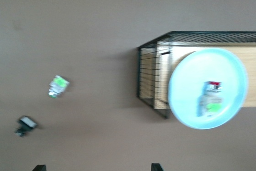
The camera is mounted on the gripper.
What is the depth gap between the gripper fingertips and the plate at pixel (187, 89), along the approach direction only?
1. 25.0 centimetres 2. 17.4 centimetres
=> 1
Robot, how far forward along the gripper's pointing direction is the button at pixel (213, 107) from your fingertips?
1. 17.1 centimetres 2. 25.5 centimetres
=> 2
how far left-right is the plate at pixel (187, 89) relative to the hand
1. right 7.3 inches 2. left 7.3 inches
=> 1
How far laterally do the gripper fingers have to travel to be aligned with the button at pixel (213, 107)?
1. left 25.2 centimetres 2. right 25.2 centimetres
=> 2
